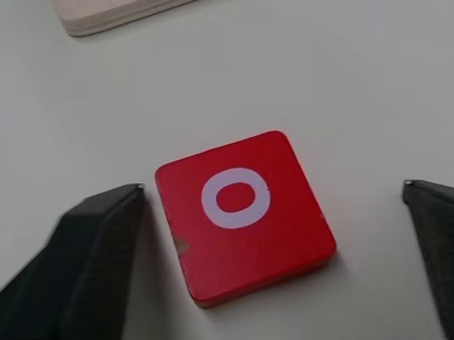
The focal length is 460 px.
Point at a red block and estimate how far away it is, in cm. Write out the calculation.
Position in the image: (250, 228)
Opposite edges: (222, 147), (268, 284)
Size in the image = √((268 - 222)² + (284 - 147)²) = 145 px
True size ≈ 3.3 cm
Distance = focal length × true size / size in the image = 460 × 3.3 / 145 = 10.5 cm
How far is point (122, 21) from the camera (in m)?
0.136
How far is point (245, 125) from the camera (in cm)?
12.0
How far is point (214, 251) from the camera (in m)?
0.096
